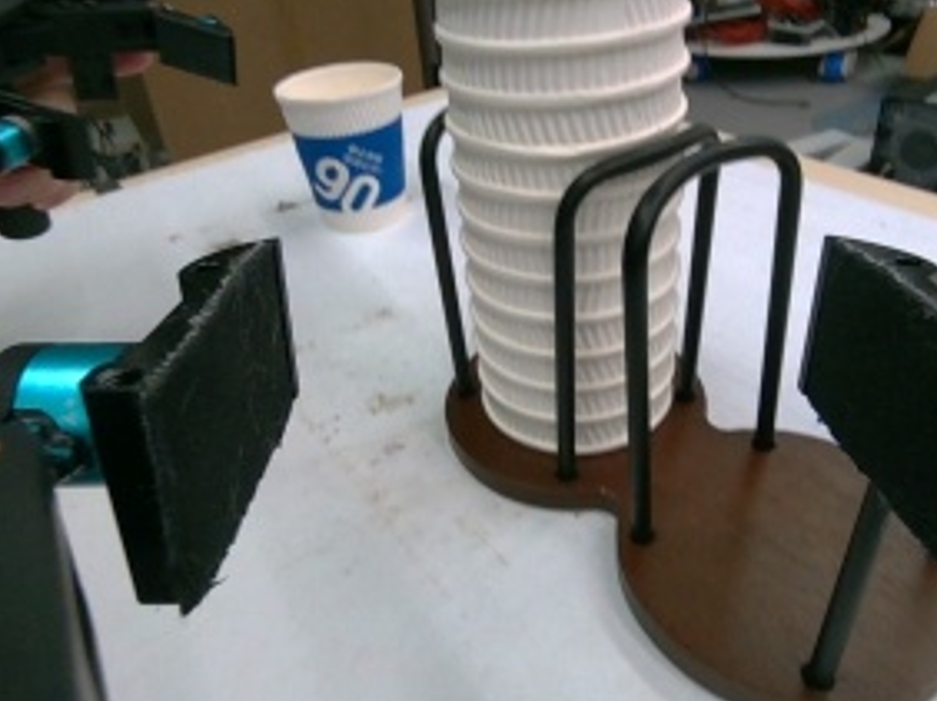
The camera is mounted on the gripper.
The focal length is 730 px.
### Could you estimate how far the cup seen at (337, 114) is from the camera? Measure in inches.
It's roughly 16.8 inches from the lens.

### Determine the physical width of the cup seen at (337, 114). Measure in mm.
Around 61 millimeters across.

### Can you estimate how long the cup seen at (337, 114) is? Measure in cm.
Estimated 11.5 centimeters.

